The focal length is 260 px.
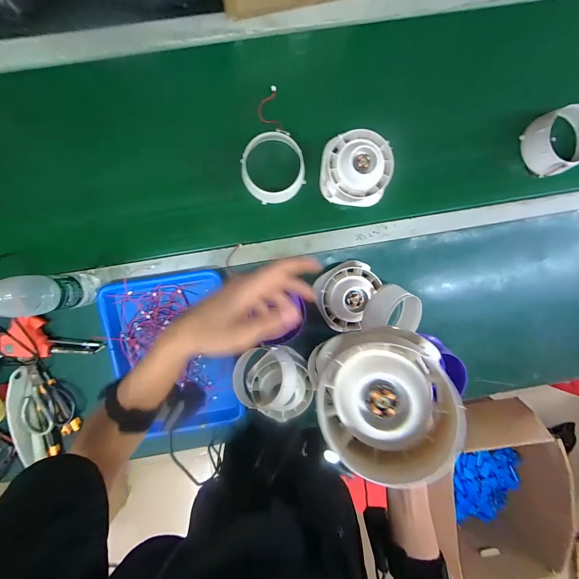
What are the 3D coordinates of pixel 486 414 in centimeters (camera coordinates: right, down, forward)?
(88.8, 56.6, 118.8)

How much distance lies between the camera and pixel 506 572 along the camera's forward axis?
1.17m

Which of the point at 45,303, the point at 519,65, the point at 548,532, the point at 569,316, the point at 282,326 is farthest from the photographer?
the point at 548,532

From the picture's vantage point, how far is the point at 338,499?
1.437 feet

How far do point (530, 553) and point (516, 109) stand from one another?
5.581 feet

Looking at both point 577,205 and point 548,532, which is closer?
point 577,205

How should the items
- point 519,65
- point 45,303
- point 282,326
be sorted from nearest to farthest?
point 282,326 → point 45,303 → point 519,65

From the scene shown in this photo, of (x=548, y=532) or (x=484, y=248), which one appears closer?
(x=484, y=248)

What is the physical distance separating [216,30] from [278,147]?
0.889 ft

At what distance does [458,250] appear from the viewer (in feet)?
1.96

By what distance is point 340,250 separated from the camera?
1.897 feet

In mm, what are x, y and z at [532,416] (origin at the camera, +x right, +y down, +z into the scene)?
(944, 495, 1024)

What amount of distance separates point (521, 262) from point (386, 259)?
0.30 meters

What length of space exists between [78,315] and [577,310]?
1.11 m

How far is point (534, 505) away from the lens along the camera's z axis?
1112 millimetres

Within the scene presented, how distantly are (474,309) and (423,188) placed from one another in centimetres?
32.0

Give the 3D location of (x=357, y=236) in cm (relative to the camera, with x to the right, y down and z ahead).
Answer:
(14.9, -11.6, 57.4)

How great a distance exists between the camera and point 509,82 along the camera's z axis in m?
0.55

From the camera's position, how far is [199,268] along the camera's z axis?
550 millimetres

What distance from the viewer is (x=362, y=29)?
0.61m

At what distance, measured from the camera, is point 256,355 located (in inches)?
23.08

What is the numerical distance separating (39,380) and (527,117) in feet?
3.84
